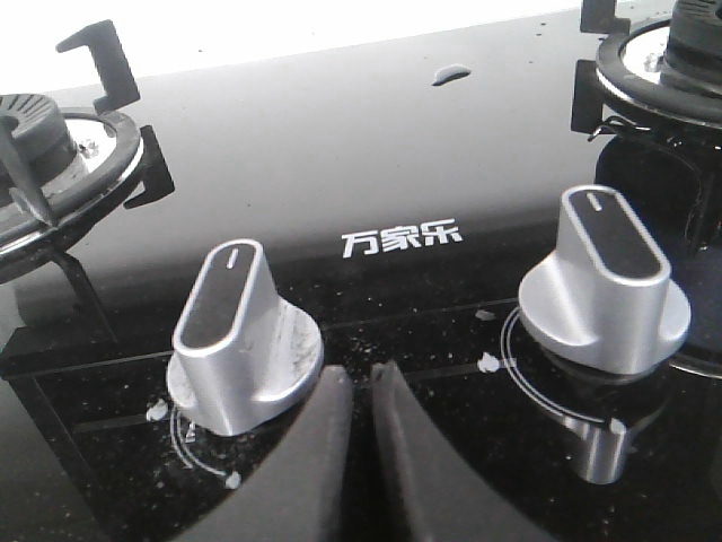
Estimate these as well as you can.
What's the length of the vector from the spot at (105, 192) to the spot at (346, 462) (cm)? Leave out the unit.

24.1

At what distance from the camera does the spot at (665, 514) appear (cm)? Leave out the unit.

12.3

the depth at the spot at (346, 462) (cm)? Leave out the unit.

8.7

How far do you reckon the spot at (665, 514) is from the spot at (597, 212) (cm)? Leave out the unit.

7.4

